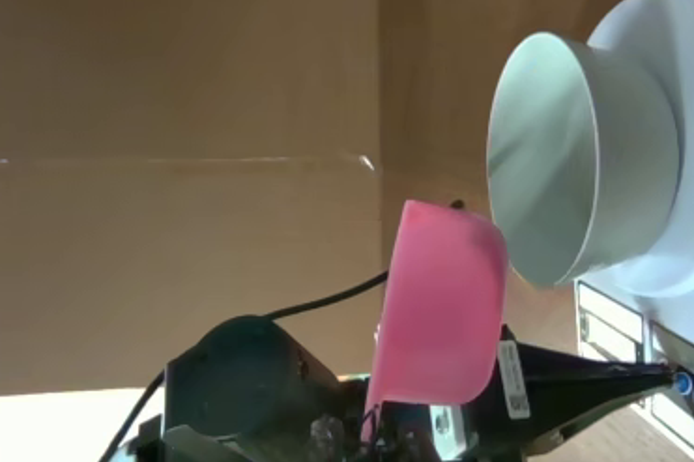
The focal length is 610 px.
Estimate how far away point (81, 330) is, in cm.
104.1
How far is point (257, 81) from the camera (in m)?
1.040
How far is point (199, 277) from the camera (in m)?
1.069
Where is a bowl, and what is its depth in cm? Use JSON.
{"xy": [550, 165], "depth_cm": 34.5}
